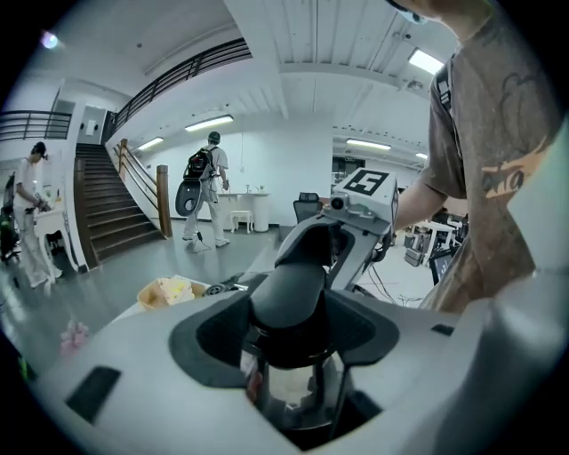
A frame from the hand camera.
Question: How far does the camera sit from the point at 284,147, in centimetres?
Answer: about 259.0cm

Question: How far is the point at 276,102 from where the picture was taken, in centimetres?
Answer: about 209.0cm

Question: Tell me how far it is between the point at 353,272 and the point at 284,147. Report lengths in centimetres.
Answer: about 301.0cm

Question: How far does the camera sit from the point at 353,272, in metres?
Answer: about 0.115m

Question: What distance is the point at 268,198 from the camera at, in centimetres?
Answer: about 257.0cm

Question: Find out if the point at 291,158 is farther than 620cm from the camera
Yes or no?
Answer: no

